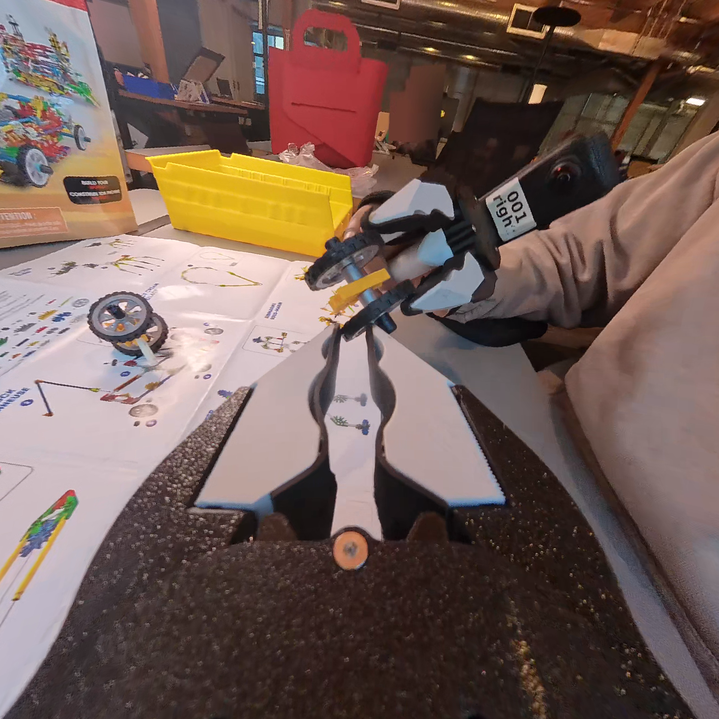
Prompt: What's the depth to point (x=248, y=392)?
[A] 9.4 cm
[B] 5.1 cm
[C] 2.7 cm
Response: [A]

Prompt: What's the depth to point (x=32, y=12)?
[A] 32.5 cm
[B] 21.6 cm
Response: [A]

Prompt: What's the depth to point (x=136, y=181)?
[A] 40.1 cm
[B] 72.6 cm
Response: [B]

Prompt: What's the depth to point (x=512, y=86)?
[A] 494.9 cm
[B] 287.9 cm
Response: [A]

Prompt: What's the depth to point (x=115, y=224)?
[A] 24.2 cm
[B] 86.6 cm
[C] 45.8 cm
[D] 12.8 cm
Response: [C]

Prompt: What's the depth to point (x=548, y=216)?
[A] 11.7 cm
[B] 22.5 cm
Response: [B]

